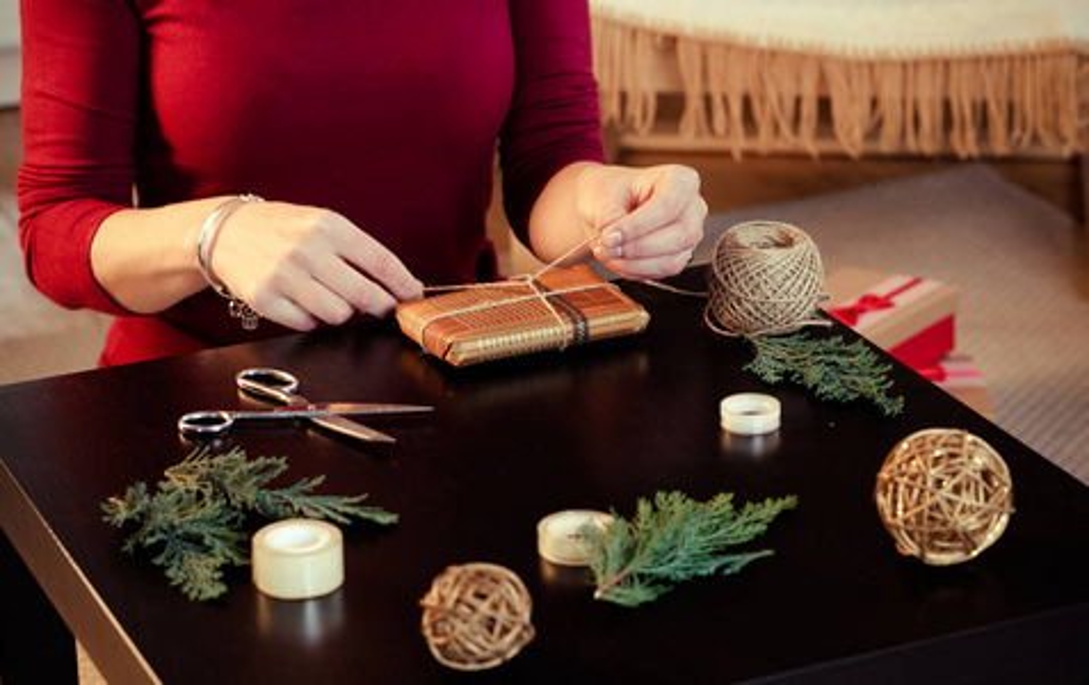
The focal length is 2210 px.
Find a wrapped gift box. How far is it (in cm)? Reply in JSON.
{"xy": [521, 316], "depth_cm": 142.2}
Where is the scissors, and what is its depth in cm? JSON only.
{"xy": [291, 409], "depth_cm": 132.1}
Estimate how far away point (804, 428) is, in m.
1.31
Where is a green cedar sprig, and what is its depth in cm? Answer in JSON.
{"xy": [220, 514], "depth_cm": 119.9}
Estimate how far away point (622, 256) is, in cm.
149.0
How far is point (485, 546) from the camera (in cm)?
118.4
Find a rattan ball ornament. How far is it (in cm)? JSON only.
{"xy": [944, 496], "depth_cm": 113.9}
